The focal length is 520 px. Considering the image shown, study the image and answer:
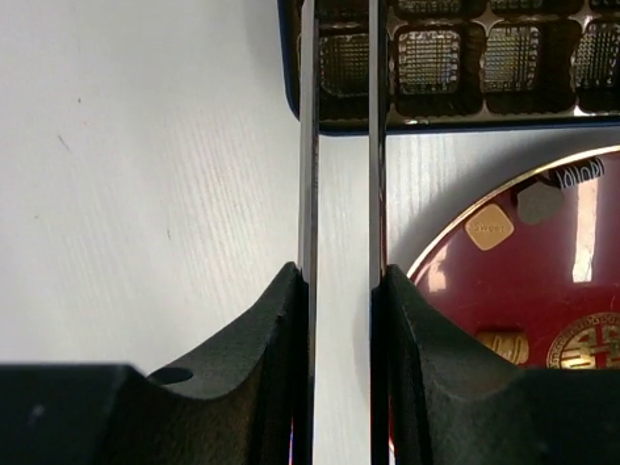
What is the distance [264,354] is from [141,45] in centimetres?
25.6

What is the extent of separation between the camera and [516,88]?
10.53 inches

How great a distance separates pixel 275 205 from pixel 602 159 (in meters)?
0.19

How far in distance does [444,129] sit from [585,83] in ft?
0.31

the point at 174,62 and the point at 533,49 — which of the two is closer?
the point at 533,49

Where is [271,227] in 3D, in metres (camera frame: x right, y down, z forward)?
(-0.024, -0.003, 0.325)

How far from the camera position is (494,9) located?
0.25 m

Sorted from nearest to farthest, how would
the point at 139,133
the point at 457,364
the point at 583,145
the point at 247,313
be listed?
the point at 457,364 < the point at 247,313 < the point at 583,145 < the point at 139,133

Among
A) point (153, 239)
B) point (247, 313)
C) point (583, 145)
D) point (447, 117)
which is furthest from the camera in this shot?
point (153, 239)

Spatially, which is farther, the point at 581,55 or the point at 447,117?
the point at 581,55

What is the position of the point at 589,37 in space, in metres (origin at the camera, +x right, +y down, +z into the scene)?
(0.148, -0.104, 0.258)

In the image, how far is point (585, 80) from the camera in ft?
0.86

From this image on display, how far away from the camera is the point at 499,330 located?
0.33 metres

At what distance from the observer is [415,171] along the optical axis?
0.30 metres

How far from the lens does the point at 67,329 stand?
37.3 cm

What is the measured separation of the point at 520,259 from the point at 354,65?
0.509 ft

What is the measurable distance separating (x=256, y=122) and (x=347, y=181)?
63 mm

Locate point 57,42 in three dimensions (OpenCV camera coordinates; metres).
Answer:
(-0.142, -0.107, 0.297)

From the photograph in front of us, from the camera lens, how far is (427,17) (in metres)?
0.24

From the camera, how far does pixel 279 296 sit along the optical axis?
0.12 m

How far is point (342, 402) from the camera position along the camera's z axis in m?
0.37

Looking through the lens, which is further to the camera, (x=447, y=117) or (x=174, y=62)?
(x=174, y=62)

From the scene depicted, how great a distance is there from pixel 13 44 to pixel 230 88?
0.411ft
